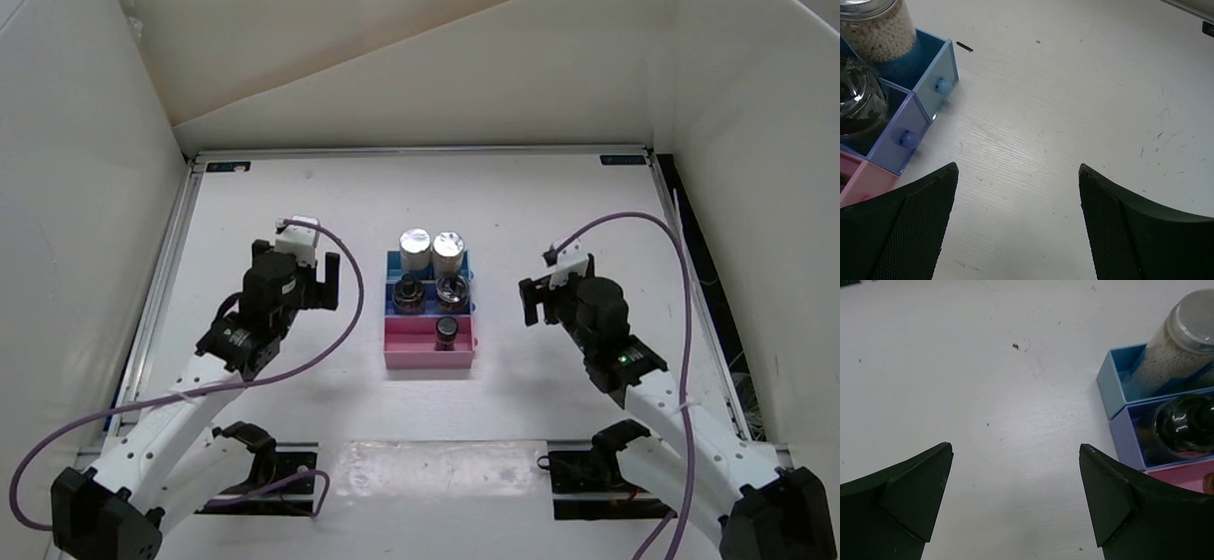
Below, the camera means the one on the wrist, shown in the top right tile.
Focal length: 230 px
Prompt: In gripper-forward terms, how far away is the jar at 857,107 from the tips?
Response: about 1.9 inches

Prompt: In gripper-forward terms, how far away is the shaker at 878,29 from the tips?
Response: about 3.8 inches

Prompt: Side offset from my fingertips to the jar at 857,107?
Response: left by 4.8 inches

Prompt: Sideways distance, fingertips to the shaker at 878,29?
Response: left by 4.3 inches

